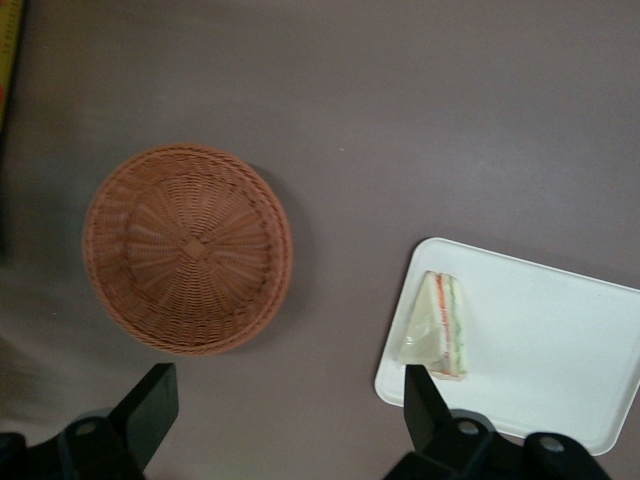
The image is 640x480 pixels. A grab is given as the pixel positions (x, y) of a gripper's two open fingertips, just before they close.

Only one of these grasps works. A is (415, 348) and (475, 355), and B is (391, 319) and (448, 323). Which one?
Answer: A

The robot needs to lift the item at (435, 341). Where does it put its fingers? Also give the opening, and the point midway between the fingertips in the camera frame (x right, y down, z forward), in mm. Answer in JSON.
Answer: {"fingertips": [[421, 358], [469, 361]], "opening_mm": 63, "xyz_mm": [161, 150, 509]}

